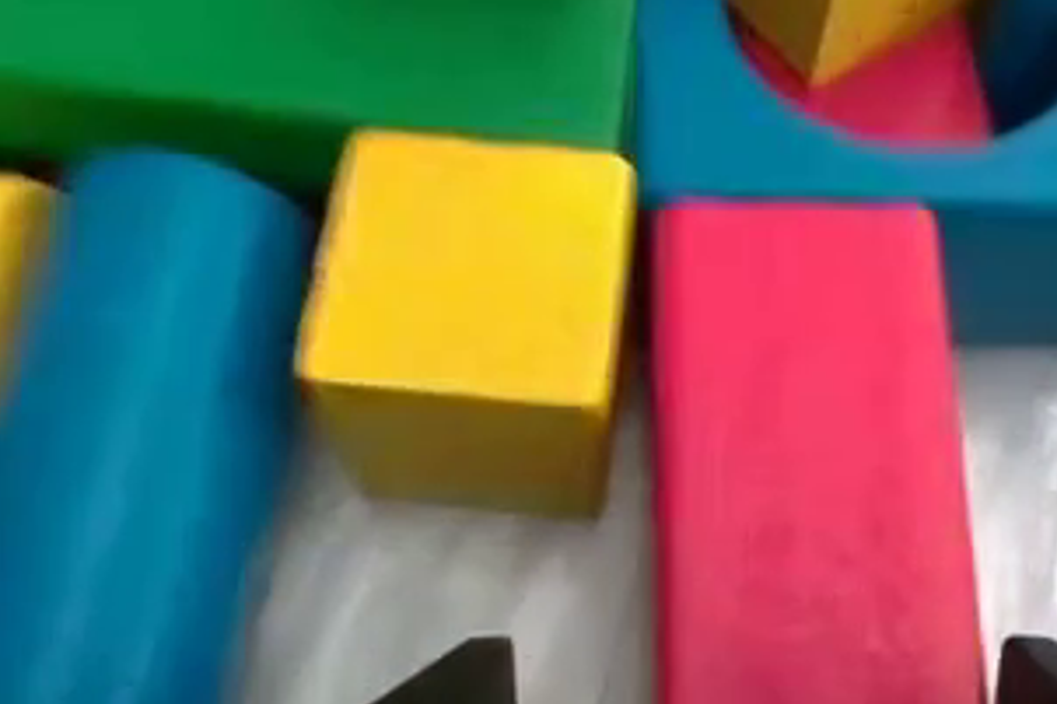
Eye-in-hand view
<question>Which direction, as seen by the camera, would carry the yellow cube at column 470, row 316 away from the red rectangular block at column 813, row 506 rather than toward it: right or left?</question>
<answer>left</answer>
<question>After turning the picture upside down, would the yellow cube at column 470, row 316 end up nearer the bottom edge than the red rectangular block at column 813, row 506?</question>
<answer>yes</answer>
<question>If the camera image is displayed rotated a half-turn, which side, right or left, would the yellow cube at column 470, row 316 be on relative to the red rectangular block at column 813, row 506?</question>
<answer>right</answer>
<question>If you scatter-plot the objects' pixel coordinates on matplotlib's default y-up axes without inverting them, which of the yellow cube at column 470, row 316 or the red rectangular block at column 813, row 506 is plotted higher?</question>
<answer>the red rectangular block</answer>
